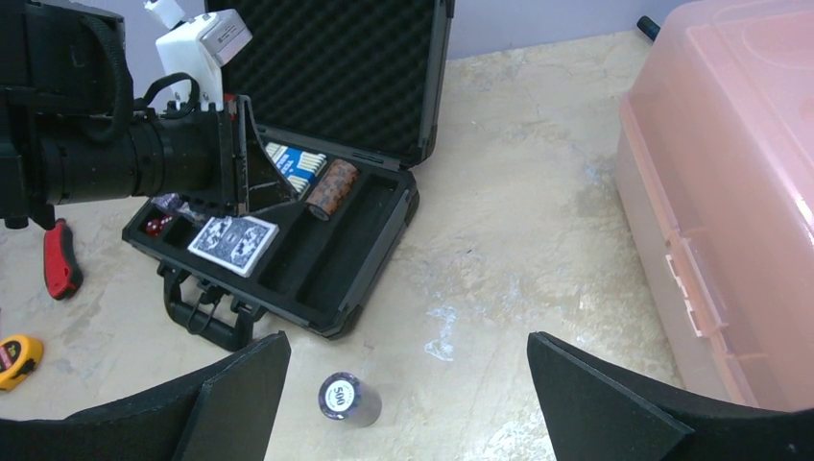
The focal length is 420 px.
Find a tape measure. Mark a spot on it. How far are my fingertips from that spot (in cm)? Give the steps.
Where the fingertips would meet: at (407, 338), depth ≈ 14.6 cm
Tape measure: at (21, 348), depth ≈ 50.3 cm
Ahead = object depth − fingertip depth = 50.3 − 14.6 = 35.7 cm
Right of the fingertips ≈ -47.8 cm
Down from the fingertips ≈ 10.2 cm
Straight-line distance = √(ahead² + right² + down²) = √(35.7² + (-47.8)² + 10.2²) = 60.5 cm
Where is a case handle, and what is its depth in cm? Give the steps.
Position in the image: (229, 336)
Opposite edges: (190, 332), (214, 286)
Span in pixels = √((214 − 190)² + (332 − 286)²) = 52 px
Physical span ≈ 6.2 cm
Depth = focal length × physical span ÷ span in pixels = 420 × 6.2 ÷ 52 = 50.1 cm
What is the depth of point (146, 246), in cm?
50.6
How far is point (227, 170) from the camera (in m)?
0.324
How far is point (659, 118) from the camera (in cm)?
35.4
